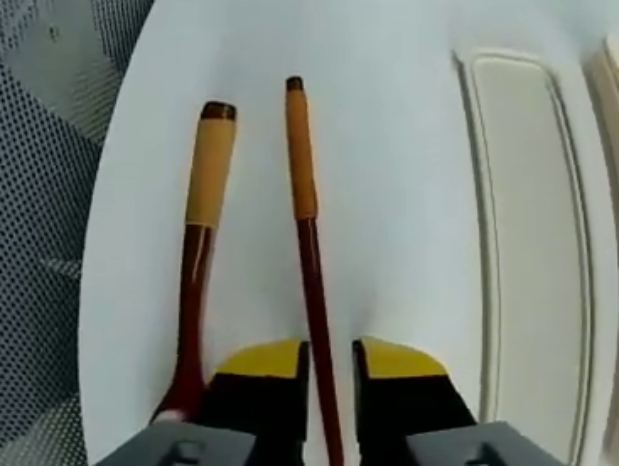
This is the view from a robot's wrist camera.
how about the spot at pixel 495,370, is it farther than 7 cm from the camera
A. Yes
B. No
A.
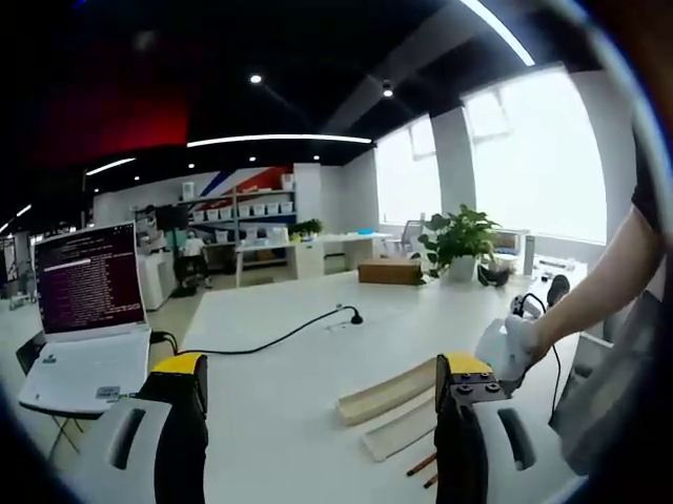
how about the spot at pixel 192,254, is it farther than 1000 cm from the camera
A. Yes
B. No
B.
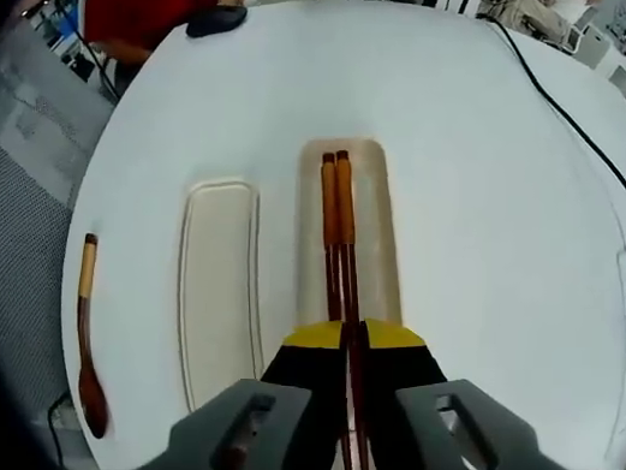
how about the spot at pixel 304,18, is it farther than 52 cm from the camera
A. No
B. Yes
A.
